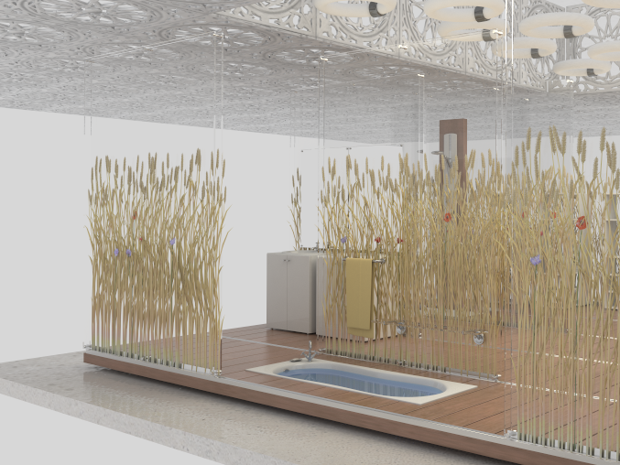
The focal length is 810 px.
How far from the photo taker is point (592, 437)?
411 cm

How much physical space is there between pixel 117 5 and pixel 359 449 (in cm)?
370

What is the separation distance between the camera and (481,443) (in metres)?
4.60

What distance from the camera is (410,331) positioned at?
6.46 metres

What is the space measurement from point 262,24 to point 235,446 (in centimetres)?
354

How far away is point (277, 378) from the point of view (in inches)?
242

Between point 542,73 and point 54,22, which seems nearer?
point 542,73

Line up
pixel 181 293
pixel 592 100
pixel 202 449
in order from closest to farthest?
pixel 592 100 < pixel 202 449 < pixel 181 293

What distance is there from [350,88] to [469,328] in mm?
2263

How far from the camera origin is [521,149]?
4.35 m

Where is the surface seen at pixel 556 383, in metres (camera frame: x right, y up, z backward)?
(1.30, -0.80, -4.25)

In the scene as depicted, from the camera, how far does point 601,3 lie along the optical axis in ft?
13.2

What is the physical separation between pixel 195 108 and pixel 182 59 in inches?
17.0

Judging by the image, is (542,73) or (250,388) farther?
(250,388)

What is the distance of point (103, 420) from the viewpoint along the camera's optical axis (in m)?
6.01

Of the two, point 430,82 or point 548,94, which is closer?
point 548,94

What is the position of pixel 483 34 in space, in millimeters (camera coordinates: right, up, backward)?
(1287, 1476, -5931)

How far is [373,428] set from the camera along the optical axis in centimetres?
515

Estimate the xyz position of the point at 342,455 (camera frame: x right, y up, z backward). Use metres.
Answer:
(0.20, -1.30, -4.79)

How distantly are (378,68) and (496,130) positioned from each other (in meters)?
1.26

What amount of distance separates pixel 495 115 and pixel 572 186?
183cm

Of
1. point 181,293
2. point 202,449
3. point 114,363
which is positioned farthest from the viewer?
point 114,363

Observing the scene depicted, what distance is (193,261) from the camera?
6344mm
